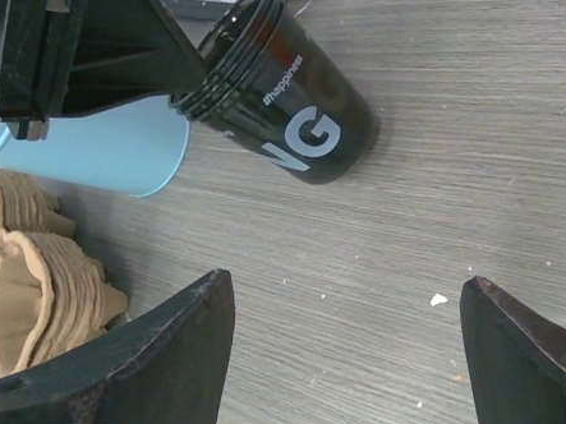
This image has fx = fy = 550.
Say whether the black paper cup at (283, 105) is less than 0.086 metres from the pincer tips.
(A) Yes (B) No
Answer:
B
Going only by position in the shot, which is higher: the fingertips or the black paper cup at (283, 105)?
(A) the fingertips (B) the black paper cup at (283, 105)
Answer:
B
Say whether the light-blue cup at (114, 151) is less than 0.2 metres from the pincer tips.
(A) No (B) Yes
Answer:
A
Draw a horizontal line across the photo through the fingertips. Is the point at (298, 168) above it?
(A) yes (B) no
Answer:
A
